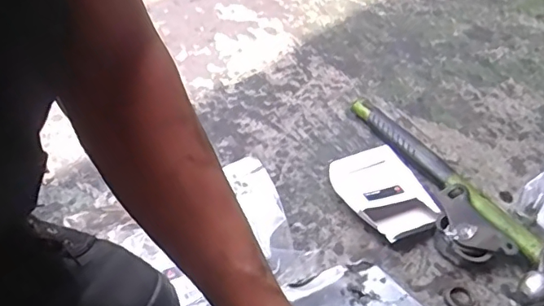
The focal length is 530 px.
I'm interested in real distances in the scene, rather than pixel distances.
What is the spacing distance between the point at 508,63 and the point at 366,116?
0.327 meters

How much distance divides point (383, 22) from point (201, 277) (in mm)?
730

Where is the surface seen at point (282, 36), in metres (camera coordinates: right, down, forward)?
(0.019, -0.202, 0.926)

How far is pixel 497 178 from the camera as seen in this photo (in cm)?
70.5

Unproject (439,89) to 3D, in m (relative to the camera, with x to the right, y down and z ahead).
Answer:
(0.263, -0.100, 0.840)

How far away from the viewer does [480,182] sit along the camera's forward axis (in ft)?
2.259

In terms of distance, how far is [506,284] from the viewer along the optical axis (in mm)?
586

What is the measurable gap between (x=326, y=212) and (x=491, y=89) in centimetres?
39.1

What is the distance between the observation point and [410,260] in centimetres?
60.4

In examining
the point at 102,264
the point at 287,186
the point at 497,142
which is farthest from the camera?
the point at 497,142

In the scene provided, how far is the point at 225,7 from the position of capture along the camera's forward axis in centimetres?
97.7

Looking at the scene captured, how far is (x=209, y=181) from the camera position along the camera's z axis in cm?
37.9

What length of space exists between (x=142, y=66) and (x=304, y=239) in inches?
12.46

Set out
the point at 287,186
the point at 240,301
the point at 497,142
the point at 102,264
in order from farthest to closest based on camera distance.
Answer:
the point at 497,142
the point at 287,186
the point at 102,264
the point at 240,301

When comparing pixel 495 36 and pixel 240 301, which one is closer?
pixel 240 301

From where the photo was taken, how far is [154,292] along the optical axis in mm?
483

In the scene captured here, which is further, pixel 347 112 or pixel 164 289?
pixel 347 112

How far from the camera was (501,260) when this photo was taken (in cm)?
60.8

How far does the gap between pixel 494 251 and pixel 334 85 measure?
0.351 metres

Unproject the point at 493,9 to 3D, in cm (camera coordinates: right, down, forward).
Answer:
(43.4, -28.2, 104.9)

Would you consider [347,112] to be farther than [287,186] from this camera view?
Yes

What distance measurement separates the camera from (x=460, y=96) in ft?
2.725

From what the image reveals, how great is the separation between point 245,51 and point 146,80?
531 mm
